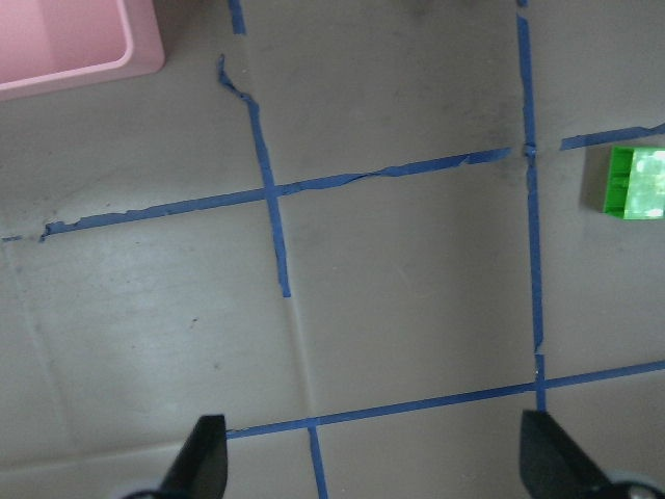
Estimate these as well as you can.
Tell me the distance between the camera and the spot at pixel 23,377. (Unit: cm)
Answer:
47.6 cm
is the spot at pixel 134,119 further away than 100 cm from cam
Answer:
No
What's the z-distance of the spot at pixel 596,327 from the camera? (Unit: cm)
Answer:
48.3 cm
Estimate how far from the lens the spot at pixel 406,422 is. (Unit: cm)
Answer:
50.2 cm
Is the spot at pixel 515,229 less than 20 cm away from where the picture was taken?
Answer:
No
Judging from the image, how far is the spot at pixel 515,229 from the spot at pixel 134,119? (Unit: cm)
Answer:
36.1 cm
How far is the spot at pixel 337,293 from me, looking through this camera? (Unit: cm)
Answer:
46.6 cm
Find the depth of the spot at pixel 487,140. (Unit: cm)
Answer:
43.5 cm
